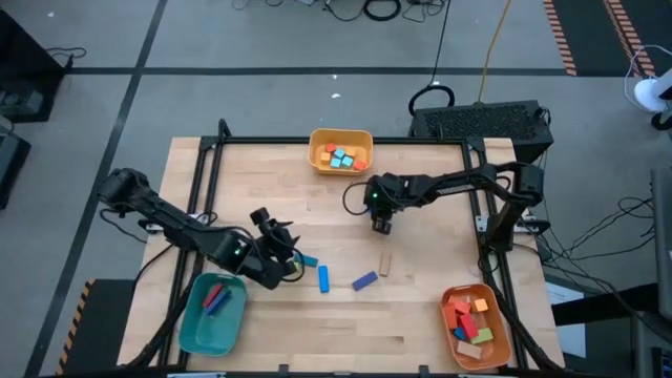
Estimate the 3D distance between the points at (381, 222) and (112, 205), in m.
0.663
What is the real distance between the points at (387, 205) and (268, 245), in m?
0.358
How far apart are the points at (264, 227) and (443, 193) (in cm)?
44.4
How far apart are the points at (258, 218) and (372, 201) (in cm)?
32.9
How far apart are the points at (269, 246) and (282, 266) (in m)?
0.072
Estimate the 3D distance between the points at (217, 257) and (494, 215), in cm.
71.5
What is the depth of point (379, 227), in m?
0.976
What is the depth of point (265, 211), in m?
0.820
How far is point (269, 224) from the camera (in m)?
0.843
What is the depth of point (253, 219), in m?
0.840
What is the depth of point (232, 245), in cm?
70.4
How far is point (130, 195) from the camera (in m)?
0.706
